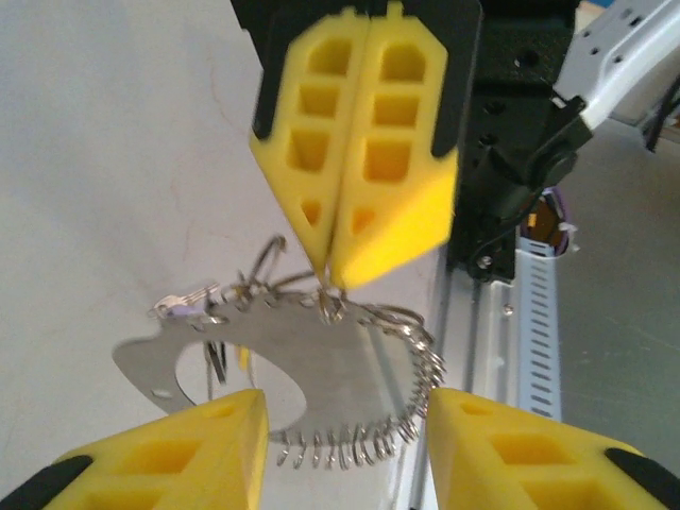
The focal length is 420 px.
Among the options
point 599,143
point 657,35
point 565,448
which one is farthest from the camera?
point 599,143

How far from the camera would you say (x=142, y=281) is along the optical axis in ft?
1.107

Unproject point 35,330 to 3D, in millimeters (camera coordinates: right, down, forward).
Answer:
(-220, 55, 299)

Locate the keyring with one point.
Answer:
(361, 372)

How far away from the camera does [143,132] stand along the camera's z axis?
1.396 ft

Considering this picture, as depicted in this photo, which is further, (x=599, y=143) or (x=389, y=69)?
(x=599, y=143)

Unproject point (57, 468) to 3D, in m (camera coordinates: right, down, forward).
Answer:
(-0.043, 0.032, 0.063)

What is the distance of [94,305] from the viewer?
318 millimetres

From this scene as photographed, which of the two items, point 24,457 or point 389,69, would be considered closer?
point 389,69

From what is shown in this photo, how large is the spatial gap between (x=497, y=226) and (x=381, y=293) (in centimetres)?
14.4

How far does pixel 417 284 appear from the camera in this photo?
0.394 m

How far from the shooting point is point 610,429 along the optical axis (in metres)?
0.353

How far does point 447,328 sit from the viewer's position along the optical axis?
37.4cm

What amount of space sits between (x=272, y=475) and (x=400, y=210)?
0.253m

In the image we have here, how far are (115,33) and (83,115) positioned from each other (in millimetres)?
151

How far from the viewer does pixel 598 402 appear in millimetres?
365

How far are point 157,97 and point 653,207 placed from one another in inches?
24.75

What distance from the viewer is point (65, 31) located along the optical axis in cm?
48.5

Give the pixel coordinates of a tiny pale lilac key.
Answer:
(179, 308)
